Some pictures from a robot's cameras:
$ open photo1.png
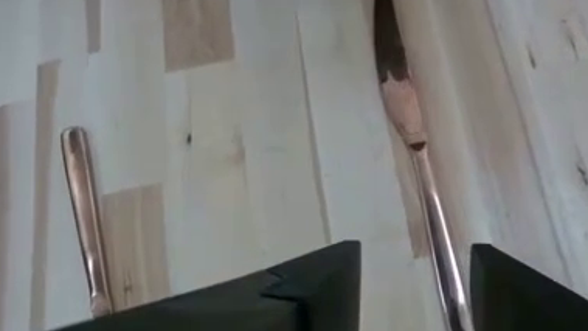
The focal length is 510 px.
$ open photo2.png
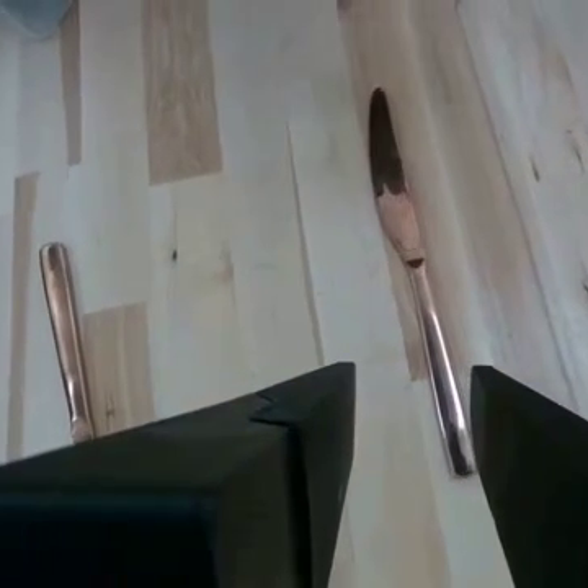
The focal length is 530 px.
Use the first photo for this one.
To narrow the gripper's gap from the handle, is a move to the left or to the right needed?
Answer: right
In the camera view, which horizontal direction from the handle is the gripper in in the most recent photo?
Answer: left
